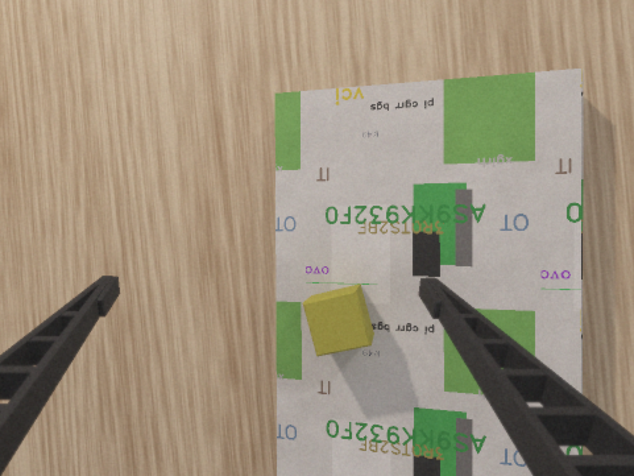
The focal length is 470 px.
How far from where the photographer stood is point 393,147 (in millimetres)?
269

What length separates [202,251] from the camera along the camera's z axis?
315mm

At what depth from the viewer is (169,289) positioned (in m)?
0.320

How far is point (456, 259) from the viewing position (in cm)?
26.6

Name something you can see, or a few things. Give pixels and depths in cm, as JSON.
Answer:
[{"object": "block", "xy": [339, 321], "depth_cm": 24.7}, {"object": "book", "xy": [402, 220], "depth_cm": 27.0}]

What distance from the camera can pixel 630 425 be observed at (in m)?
0.276

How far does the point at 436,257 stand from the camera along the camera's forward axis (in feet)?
0.877

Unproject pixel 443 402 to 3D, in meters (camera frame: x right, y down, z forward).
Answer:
(0.068, 0.090, 0.269)

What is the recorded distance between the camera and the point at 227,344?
31.4 cm

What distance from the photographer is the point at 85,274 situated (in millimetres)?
331
